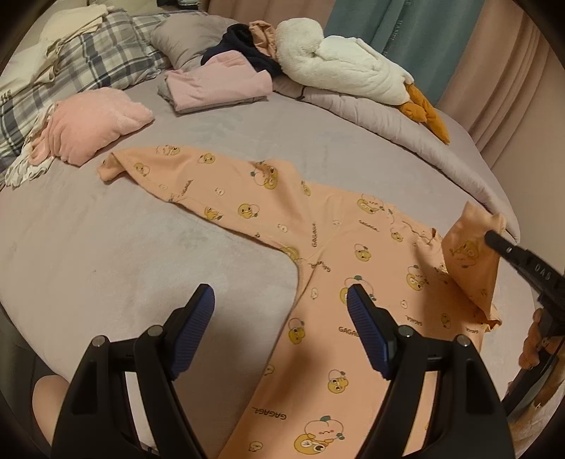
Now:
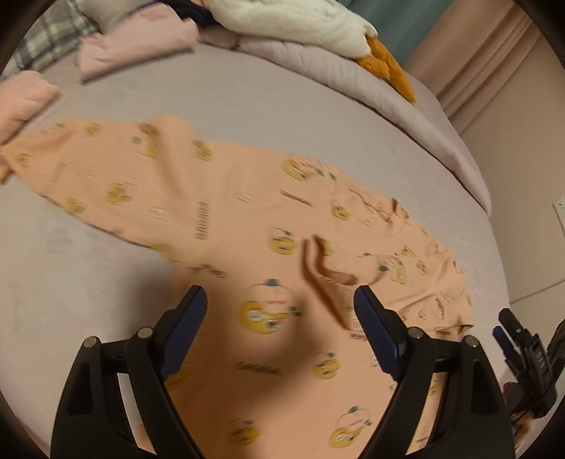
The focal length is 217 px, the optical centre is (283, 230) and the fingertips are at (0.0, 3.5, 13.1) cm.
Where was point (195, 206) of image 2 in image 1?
[310, 226]
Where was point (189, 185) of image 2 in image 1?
[303, 211]
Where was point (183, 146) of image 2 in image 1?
[295, 184]
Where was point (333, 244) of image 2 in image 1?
[393, 257]
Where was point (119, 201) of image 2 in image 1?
[250, 216]
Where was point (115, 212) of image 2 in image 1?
[249, 223]
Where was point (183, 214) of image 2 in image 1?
[301, 230]
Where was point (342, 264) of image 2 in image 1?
[400, 271]
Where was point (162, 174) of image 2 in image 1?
[281, 202]
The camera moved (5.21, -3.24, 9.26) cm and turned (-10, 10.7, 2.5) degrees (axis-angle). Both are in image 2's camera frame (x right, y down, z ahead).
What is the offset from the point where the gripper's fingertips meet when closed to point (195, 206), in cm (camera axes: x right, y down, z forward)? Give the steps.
Same point in image 1: (310, 226)
Lens distortion: too large to triangulate
Estimated depth ≈ 16.7 cm
Right of the camera ≈ -7.3 cm
Down from the camera ≈ -2.0 cm
From the fingertips = (right, down, depth) - fingertips = (-7.3, -2.0, 16.7) - (0.0, 3.5, 13.1) = (-7.3, -5.5, 3.6) cm
Is that point where the fingertips would close? no
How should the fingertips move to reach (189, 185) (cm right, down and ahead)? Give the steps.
Same point in image 1: (303, 211)
Lens distortion: too large to triangulate
Estimated depth ≈ 17.0 cm
Right of the camera ≈ -8.0 cm
Down from the camera ≈ -3.9 cm
From the fingertips = (right, down, depth) - fingertips = (-8.0, -3.9, 17.0) - (0.0, 3.5, 13.1) = (-8.0, -7.4, 3.9) cm
Is that point where the fingertips would close? no
